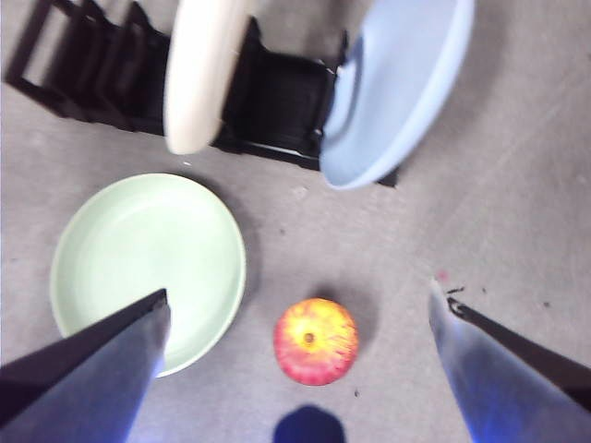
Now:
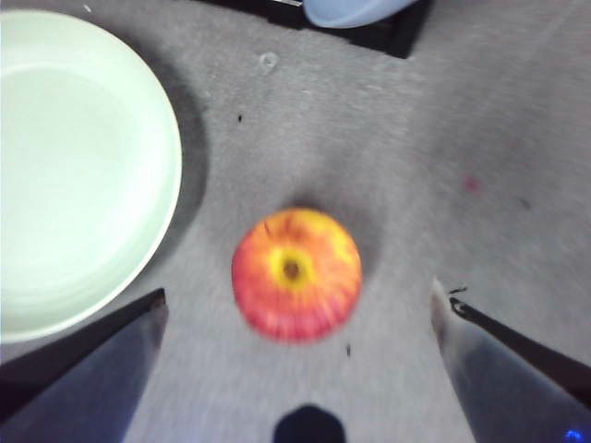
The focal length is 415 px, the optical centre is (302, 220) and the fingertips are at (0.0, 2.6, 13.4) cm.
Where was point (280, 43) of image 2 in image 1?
[308, 180]
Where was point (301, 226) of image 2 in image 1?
[314, 309]
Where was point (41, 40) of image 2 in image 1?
[157, 189]
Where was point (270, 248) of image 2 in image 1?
[295, 323]
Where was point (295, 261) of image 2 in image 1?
[311, 332]
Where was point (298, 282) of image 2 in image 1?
[313, 345]
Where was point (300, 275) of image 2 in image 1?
[314, 341]
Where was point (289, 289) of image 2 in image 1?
[307, 350]
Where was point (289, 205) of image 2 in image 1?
[314, 291]
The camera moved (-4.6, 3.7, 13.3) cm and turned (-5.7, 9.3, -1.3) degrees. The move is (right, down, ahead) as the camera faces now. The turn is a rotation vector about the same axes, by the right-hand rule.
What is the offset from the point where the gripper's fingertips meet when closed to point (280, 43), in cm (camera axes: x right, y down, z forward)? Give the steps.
Match in image 1: (308, 180)
Lens distortion: small
With the camera's turn undone = (308, 180) rotated by (5.7, -9.3, 1.3) degrees = (241, 136)
Parallax in y = 136 - 43 = 93 px
Pixels from centre = 136 - 220 = -84 px
Depth = (focal length * move down - pixels from centre * move ahead) / parallax = (415 * 3.7 - (-84) * 13.3) / 93 = (1535.5 - (-1117.2)) / 93 = 2652.7 / 93 = 28.5 cm
Right of the camera = (x - centre x) * depth / focal length = (280 - 302) * 28.5 / 415 = -1.5 cm
Down from the camera = (y - centre y) * depth / focal length = (43 - 220) * 28.5 / 415 = -12.2 cm
Offset = (right, down, depth) - fingertips = (-1.5, -12.2, 28.5) - (0.0, 2.6, 13.4) = (-1.5, -14.8, 15.1) cm
Would the fingertips close on that exact spot? no
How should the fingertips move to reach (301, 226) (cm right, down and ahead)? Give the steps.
Match in image 1: (314, 309)
Lens distortion: small
With the camera's turn undone = (314, 309) rotated by (5.7, -9.3, 1.3) degrees = (245, 267)
Parallax in x = 245 - 301 = -56 px
Pixels from centre = 245 - 302 = -57 px
Depth = (focal length * move right - pixels from centre * move ahead) / parallax = (415 * (-4.6) - (-57) * 13.3) / (-56) = (-1909 - (-758.1)) / (-56) = -1150.9 / (-56) = 20.6 cm
Right of the camera = (x - centre x) * depth / focal length = (301 - 302) * 20.6 / 415 = 0.0 cm
Down from the camera = (y - centre y) * depth / focal length = (226 - 220) * 20.6 / 415 = 0.3 cm
Offset = (right, down, depth) - fingertips = (0.0, 0.3, 20.6) - (0.0, 2.6, 13.4) = (0.0, -2.3, 7.2) cm
Would the fingertips close on that exact spot? no
